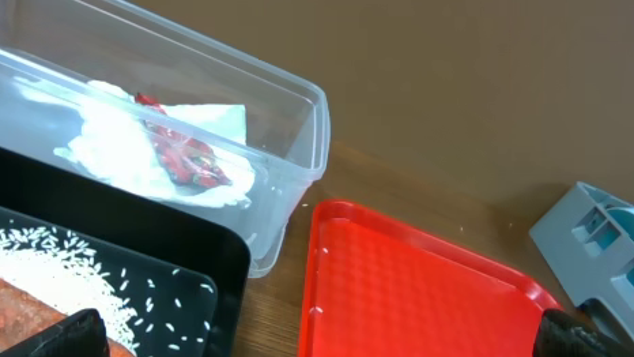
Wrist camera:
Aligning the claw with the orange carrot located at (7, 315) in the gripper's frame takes 154 millimeters left and 82 millimeters down.
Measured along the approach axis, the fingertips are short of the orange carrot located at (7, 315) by 90 millimeters.
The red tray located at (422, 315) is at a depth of 391 millimeters.
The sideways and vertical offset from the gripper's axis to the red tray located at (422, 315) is 87 millimeters right and 211 millimeters down.
